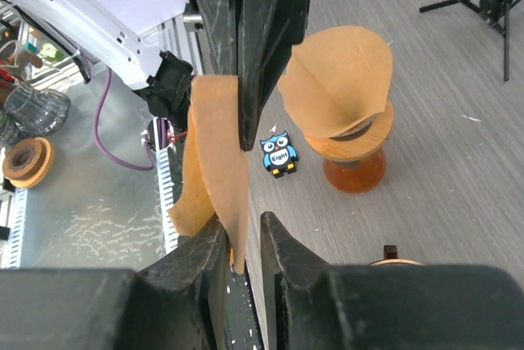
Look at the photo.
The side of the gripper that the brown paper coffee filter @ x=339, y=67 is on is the right.
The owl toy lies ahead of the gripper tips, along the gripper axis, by 27.9 cm.
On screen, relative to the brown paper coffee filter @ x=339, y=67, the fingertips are lower.
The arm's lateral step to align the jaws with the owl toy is 4.9 cm to the right.
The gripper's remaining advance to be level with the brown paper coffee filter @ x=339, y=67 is 21.3 cm.
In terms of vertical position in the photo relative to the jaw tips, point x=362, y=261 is further down.
